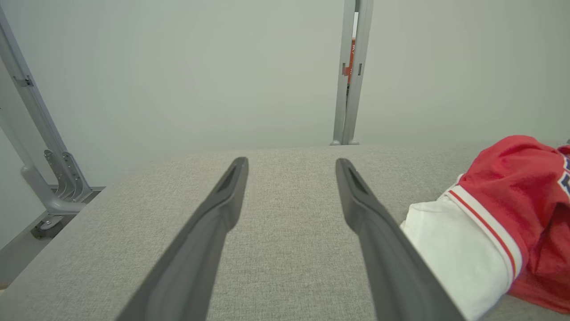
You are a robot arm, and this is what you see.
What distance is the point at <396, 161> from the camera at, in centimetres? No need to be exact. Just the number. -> 40
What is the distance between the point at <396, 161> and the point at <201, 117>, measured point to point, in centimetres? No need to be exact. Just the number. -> 60
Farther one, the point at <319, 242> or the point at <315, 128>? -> point at <315, 128>
